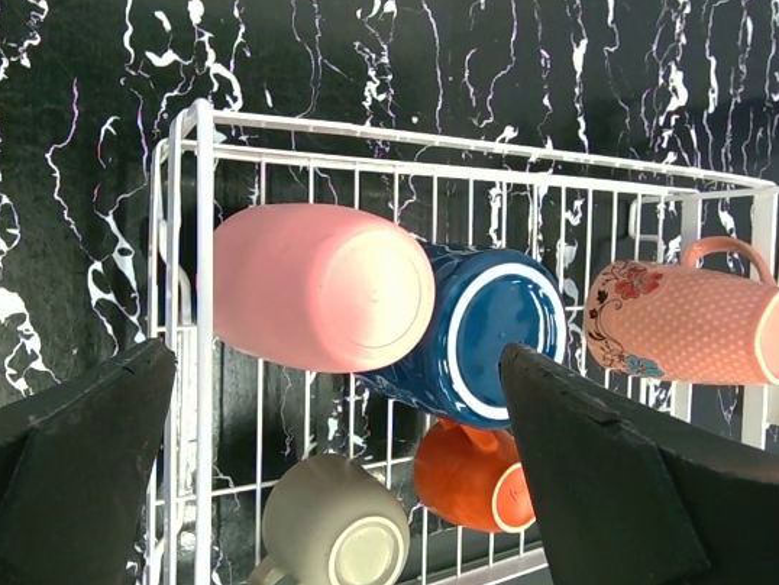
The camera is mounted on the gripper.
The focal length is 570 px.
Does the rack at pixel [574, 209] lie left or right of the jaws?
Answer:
Right.
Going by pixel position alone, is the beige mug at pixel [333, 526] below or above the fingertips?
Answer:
Below.
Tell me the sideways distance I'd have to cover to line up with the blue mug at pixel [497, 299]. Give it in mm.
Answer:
Right: 68 millimetres.
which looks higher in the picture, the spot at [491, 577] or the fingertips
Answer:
The fingertips.
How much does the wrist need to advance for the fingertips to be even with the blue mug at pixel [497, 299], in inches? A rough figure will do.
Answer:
Around 3 inches.
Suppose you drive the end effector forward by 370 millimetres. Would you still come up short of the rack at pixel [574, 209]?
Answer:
No.
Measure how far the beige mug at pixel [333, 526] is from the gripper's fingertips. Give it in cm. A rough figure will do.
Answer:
Around 14 centimetres.
